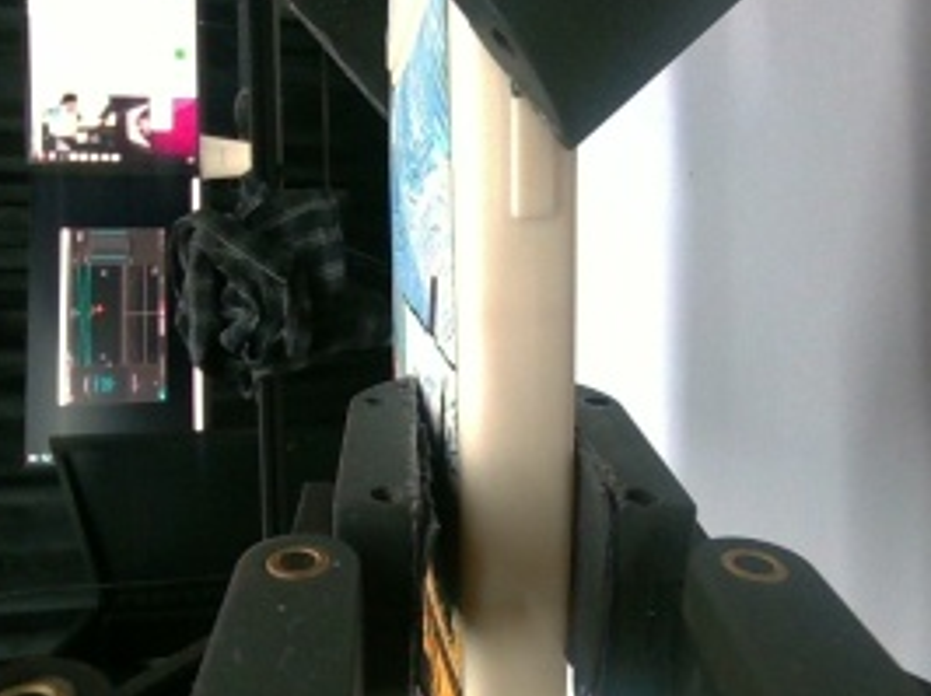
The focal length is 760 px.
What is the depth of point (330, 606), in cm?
6.5
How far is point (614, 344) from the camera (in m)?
0.259
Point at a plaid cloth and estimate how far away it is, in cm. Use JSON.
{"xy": [274, 309], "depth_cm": 97.2}
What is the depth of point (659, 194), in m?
0.229
